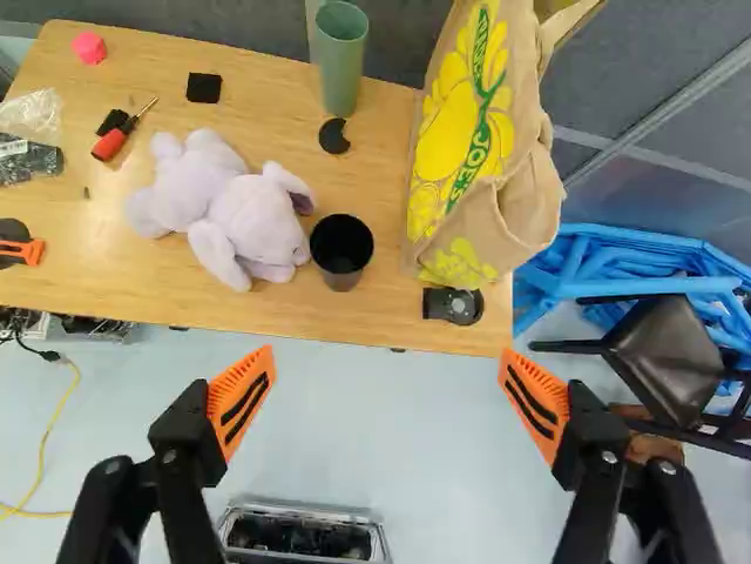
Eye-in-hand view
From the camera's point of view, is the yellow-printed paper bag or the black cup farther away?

the black cup

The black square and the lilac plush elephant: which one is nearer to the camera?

the lilac plush elephant

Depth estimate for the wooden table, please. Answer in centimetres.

47.9 centimeters

